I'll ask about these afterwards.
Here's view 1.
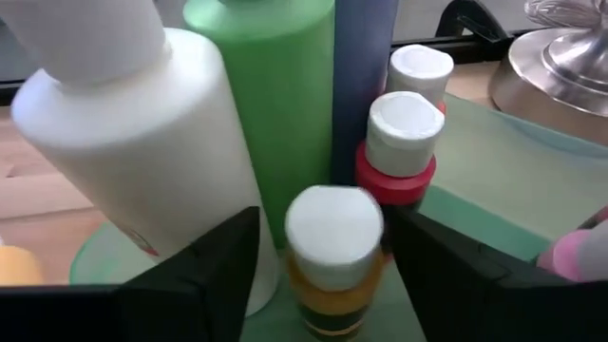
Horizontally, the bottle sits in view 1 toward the left.
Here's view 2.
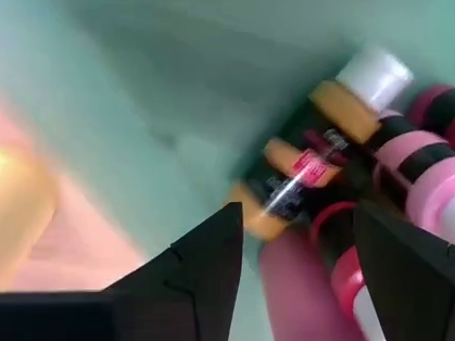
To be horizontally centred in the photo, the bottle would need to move left.
